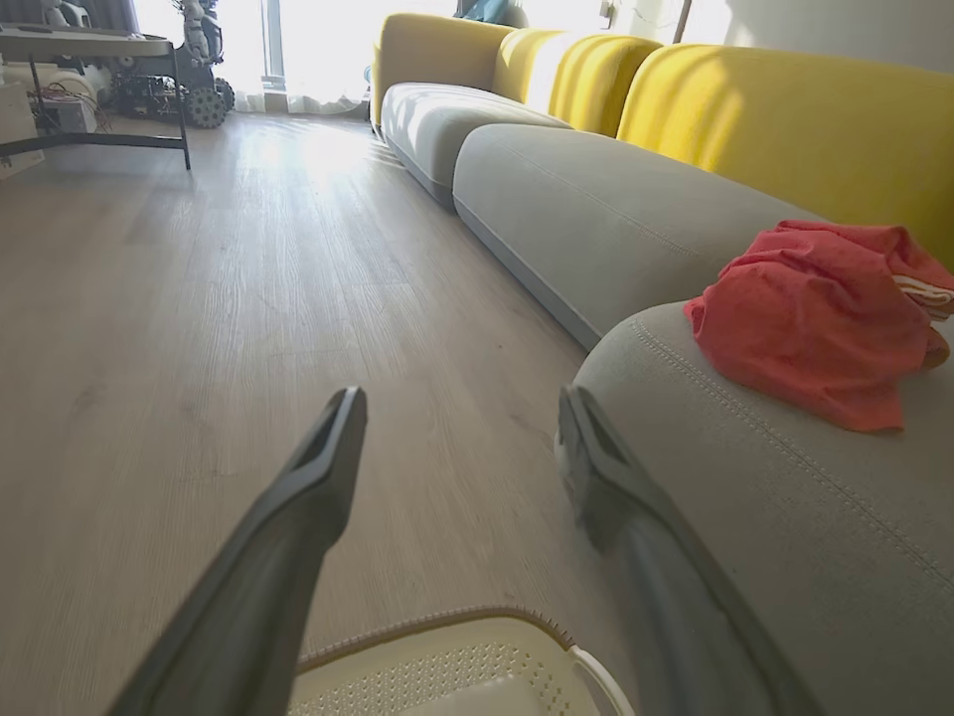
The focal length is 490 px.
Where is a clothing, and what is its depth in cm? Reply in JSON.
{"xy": [817, 317], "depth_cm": 41.0}
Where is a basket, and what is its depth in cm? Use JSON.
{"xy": [439, 665], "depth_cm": 42.6}
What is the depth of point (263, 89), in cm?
328.3
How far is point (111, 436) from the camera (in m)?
0.753
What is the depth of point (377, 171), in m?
2.328
